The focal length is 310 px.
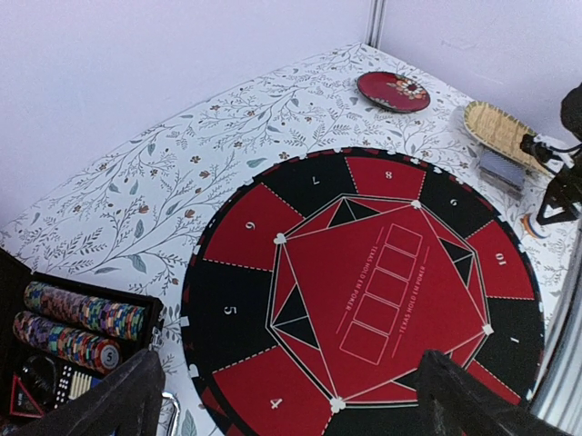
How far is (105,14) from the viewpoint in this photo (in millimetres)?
338

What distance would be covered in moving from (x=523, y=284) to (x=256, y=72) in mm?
635

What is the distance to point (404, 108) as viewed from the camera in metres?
0.551

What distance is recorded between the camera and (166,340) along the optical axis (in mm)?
309

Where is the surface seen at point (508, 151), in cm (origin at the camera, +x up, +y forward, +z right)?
(12.5, 50.2, 43.7)

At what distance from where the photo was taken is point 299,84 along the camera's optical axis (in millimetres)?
615

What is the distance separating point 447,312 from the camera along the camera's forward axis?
0.327 metres

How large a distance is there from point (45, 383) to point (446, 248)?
21.09 inches

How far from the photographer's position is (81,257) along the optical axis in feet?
1.201

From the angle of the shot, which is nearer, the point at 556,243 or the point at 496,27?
the point at 556,243

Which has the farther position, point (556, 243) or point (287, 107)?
point (287, 107)

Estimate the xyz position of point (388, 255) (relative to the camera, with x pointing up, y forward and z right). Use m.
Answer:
(-0.052, 0.374, 0.126)

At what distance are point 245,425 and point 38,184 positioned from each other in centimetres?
49.3

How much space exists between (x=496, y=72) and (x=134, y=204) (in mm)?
824

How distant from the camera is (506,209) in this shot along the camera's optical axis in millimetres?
423

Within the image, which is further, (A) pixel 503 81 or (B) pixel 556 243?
(A) pixel 503 81

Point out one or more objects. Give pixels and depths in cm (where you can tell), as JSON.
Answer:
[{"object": "dark red plate", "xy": [393, 91], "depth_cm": 60.1}, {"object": "poker chips", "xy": [83, 313], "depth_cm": 27.7}, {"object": "straw mat", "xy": [505, 128], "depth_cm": 53.2}, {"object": "black case", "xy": [12, 282]}]

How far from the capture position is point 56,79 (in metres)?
0.346
